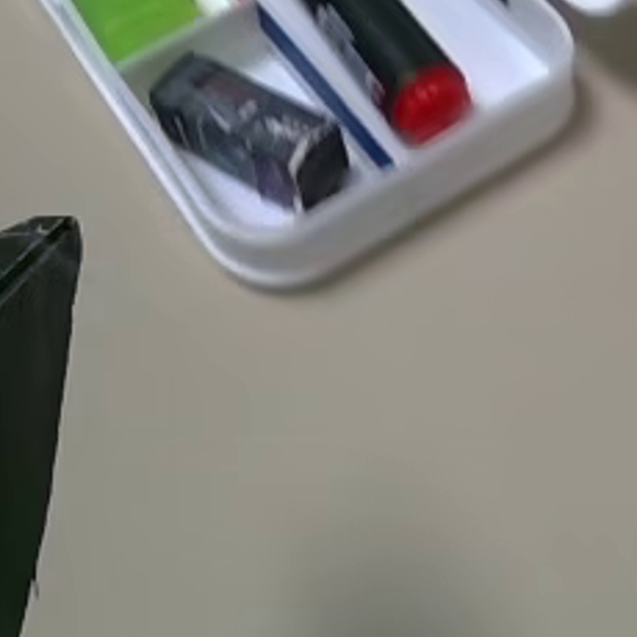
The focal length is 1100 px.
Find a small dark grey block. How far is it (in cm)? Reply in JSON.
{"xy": [247, 128], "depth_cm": 21.7}
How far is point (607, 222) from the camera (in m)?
0.212
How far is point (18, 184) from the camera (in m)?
0.239
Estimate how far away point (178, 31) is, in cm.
23.9
